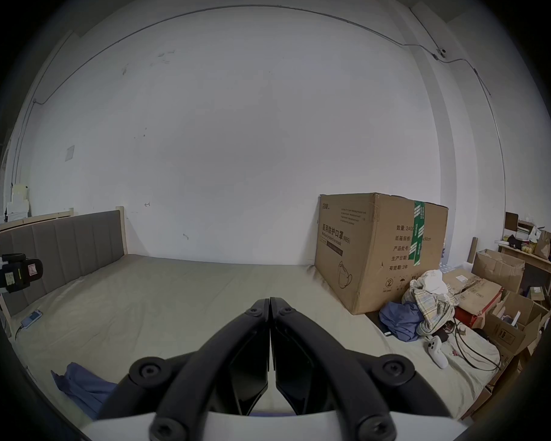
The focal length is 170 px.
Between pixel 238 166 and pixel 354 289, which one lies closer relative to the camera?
pixel 354 289

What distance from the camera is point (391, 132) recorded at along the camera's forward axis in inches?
44.69

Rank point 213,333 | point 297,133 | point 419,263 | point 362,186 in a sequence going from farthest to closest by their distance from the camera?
point 362,186 > point 297,133 > point 419,263 > point 213,333

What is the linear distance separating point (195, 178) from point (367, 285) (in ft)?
3.81

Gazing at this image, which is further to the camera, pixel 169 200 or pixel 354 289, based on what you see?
pixel 169 200

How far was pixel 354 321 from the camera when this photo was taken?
1.811ft

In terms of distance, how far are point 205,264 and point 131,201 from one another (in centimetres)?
79.2

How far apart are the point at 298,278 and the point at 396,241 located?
0.58 metres

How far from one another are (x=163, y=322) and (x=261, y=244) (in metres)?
0.80

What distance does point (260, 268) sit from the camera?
41.97 inches

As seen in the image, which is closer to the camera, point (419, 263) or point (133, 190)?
point (419, 263)

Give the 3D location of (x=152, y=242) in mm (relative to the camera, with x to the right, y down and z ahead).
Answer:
(-933, 159, 1081)

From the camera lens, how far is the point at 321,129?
109.2cm

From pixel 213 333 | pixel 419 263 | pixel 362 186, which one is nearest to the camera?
pixel 213 333

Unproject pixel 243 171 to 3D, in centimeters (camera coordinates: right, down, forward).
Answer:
(-21.2, -32.1, 109.0)

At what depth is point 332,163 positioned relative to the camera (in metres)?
1.13

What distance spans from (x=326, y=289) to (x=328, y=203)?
500 millimetres

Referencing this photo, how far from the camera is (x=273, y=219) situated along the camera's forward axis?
1147 millimetres

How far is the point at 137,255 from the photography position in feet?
3.38

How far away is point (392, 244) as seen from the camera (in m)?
0.57

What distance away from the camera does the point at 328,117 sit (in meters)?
1.08

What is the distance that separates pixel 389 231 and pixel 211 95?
138.6cm

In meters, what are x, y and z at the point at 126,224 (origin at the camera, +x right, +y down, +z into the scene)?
(-1.193, 0.024, 1.037)
